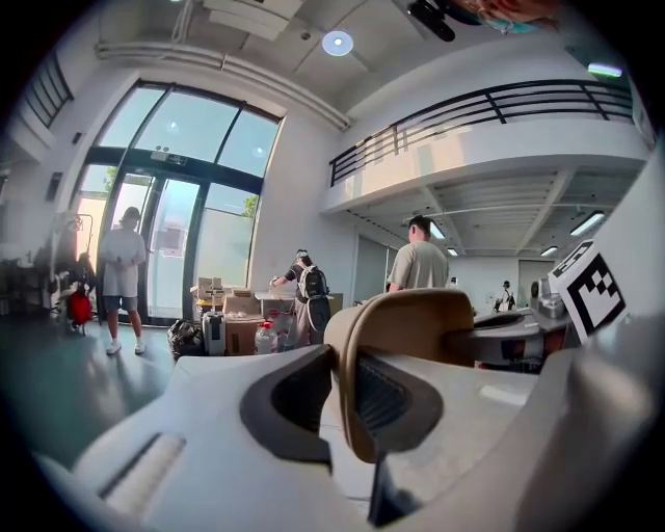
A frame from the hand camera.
Tell me the distance from the viewpoint to point (422,209). (Unit: meters) Leave out the unit. 2.70
From the camera, how far is point (211,264), in meters? Leave out the unit. 2.09
I want to know how far point (422,209) is from point (374,185). (Unit: meters) Leave out the unit. 1.34
Point (374,185) or point (290,138): which one is farther away from the camera? point (290,138)
